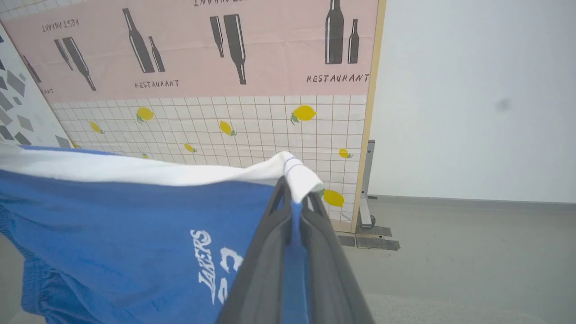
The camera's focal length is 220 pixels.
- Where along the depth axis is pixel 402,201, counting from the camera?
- approximately 104.1 cm
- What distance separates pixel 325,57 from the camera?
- approximately 60.8 cm
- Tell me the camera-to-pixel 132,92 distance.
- approximately 77.3 cm
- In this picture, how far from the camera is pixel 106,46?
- approximately 69.5 cm
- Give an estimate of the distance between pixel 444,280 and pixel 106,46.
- approximately 139.7 cm
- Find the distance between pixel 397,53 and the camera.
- approximately 72.5 cm
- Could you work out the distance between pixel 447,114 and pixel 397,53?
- approximately 29.5 cm
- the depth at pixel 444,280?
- approximately 76.7 cm
